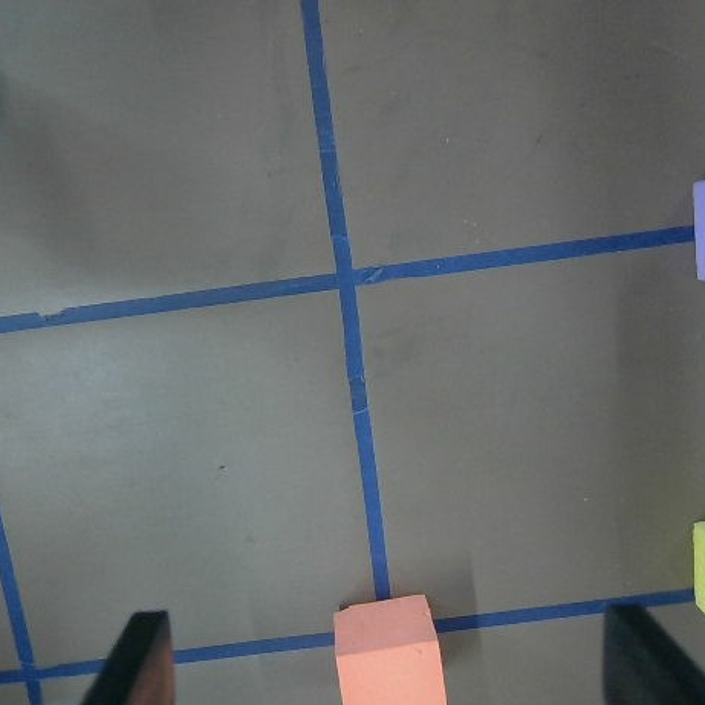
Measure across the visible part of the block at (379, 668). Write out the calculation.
Real size ≈ 6.0 cm
Edges: (339, 674), (441, 661)
Apparent size = √((441 − 339)² + (674 − 661)²) = 103 px
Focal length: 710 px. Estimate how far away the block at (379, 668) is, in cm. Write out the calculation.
Distance from the camera = focal length × real size ÷ apparent size = 710 × 6.0 ÷ 103 = 41.4 cm
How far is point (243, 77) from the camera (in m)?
0.414
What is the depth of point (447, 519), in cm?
46.3
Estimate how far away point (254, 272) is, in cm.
43.5
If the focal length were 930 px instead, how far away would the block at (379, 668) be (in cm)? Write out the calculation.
Distance from the camera = focal length × real size ÷ apparent size = 930 × 6.0 ÷ 103 = 54.2 cm
